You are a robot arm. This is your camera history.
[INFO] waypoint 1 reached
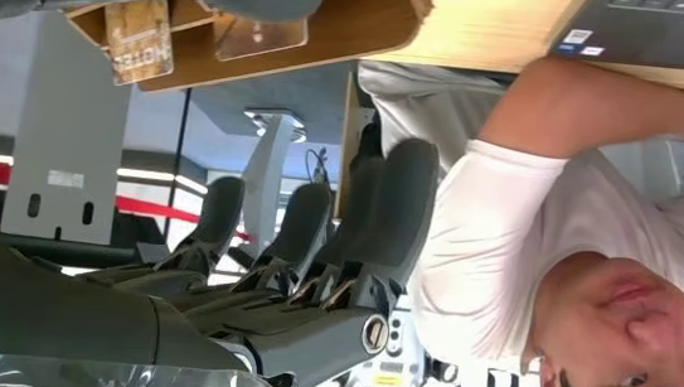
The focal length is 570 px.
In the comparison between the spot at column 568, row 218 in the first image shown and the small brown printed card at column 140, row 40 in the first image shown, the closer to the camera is the small brown printed card at column 140, row 40 in the first image shown.
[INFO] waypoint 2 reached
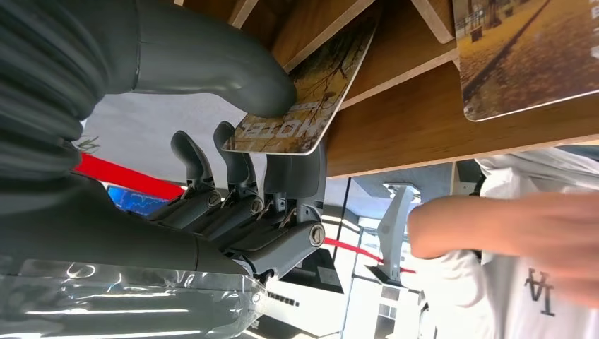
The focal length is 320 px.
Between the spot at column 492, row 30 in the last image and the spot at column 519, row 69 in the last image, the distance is 1.2cm.
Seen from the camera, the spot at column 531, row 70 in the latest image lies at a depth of 6.4cm.
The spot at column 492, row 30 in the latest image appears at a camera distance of 7.1cm.
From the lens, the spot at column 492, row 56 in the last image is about 7.0cm away.
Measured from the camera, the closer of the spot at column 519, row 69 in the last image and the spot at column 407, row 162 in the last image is the spot at column 519, row 69 in the last image.
